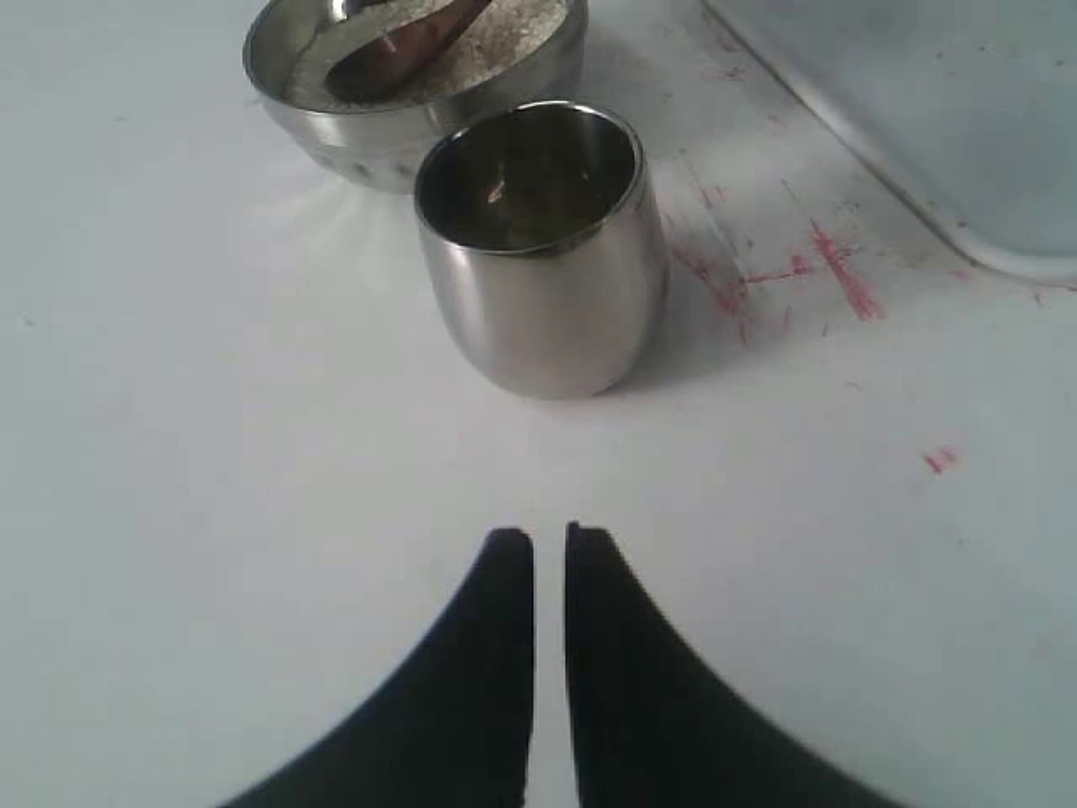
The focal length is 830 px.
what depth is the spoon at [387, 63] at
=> 54.5 centimetres
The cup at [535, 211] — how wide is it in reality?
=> 9.4 centimetres
